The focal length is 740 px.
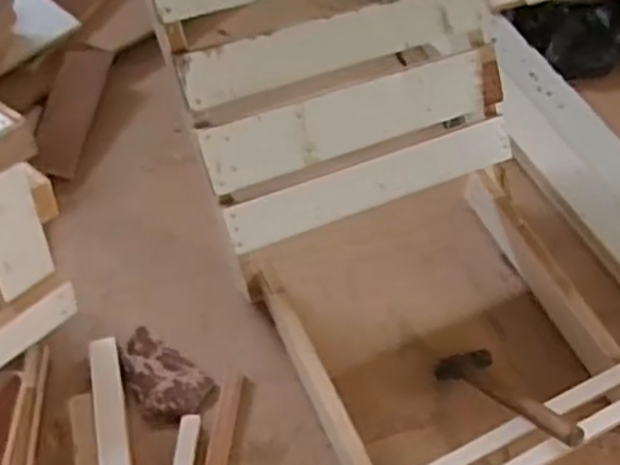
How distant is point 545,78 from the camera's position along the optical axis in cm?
96.5

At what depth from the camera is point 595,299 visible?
801 mm

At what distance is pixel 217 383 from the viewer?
759 mm

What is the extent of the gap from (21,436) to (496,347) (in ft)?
1.537

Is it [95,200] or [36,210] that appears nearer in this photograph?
[36,210]

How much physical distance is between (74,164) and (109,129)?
6.7 centimetres

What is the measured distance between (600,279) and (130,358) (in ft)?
1.669

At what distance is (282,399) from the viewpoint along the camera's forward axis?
0.752 m

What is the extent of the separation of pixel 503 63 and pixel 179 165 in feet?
1.479

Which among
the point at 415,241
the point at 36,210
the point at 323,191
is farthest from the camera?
the point at 415,241

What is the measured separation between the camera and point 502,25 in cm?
102.0

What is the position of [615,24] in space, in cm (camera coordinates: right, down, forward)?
(46.2, -31.6, 107.2)

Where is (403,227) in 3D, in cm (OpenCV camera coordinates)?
(11.0, -0.6, 85.6)

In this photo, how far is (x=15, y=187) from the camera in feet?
2.154

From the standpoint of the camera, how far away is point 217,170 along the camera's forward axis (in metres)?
0.726

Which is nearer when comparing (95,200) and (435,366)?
(435,366)

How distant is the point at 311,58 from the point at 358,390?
331 millimetres

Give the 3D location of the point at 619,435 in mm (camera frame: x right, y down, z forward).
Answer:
(311, 204, 715)

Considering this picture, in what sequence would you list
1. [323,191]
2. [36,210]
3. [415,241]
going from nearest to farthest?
1. [36,210]
2. [323,191]
3. [415,241]

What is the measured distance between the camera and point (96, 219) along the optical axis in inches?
35.14

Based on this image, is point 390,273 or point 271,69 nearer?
point 271,69

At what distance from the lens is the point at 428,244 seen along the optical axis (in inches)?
33.12

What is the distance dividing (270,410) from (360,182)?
24.5cm
